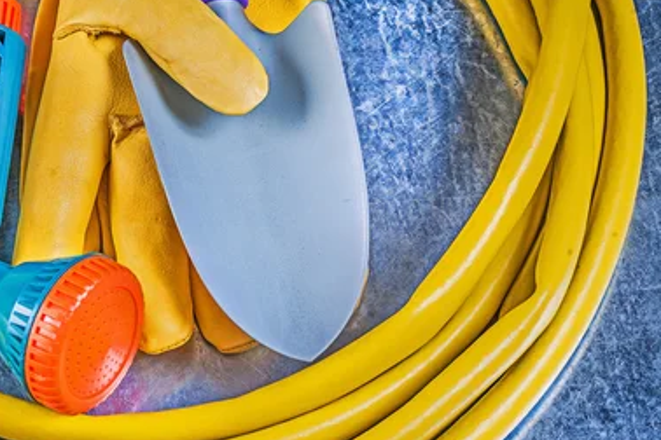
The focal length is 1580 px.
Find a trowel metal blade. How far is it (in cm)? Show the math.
Location: (268, 184)
Endpoints: (229, 2), (303, 358)
Apparent size = sqrt((303 - 229)^2 + (358 - 2)^2) = 364 px
Actual size ≈ 14.7 cm
Depth = focal length * actual size / apparent size = 1580 * 14.7 / 364 = 63.8 cm
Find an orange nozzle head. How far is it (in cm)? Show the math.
Location: (84, 336)
Endpoints: (55, 409), (114, 262)
Apparent size = sqrt((114 - 55)^2 + (409 - 262)^2) = 158 px
Actual size ≈ 6.0 cm
Depth = focal length * actual size / apparent size = 1580 * 6.0 / 158 = 60.0 cm
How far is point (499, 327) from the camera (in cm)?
62.6
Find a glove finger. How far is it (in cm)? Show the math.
Location: (149, 240)
Endpoints: (121, 121), (173, 348)
Apparent size = sqrt((173 - 121)^2 + (348 - 121)^2) = 233 px
Actual size ≈ 9.7 cm
Depth = focal length * actual size / apparent size = 1580 * 9.7 / 233 = 65.8 cm
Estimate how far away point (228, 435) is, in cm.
62.9
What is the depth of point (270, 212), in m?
0.636
